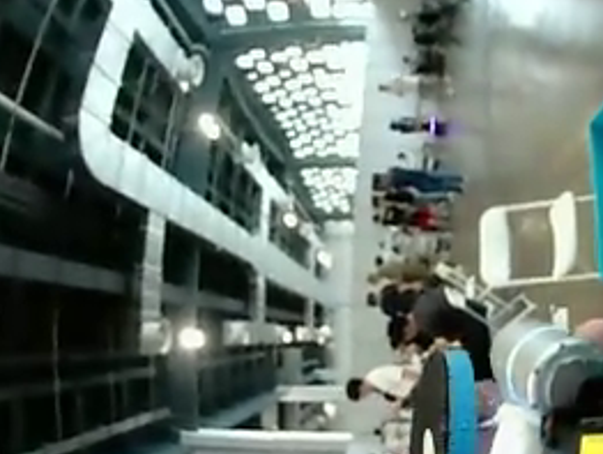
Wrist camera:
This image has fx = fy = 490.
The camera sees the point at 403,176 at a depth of 24.1 ft.
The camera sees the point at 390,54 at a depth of 25.0 ft.
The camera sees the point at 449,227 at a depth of 23.8 ft.
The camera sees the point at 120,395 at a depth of 20.3 ft.
